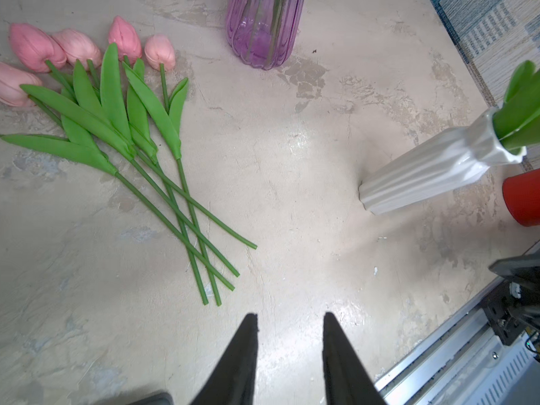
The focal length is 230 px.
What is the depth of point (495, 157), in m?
0.20
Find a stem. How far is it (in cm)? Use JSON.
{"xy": [153, 208], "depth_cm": 25.2}
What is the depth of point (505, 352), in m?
0.37
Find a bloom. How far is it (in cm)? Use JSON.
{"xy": [34, 47], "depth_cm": 22.3}
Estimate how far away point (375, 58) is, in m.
0.48
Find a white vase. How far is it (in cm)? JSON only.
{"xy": [450, 161], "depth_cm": 22.6}
